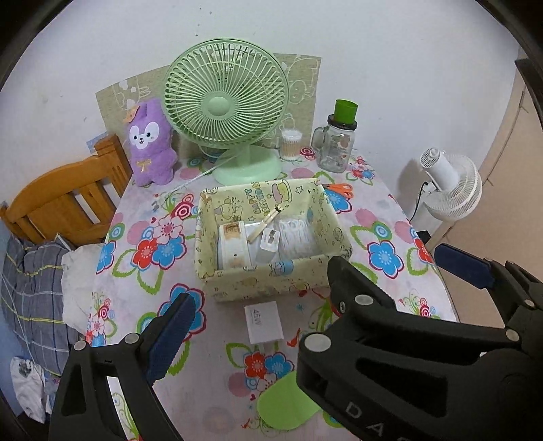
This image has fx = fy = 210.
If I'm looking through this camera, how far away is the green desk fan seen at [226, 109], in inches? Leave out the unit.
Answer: 10.7
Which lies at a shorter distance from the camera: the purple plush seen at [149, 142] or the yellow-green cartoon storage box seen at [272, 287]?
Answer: yellow-green cartoon storage box
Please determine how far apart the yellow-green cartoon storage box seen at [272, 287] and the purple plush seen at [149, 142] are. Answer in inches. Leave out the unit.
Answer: 16.7
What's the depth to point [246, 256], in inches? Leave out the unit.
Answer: 12.8
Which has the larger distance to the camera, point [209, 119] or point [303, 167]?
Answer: point [303, 167]
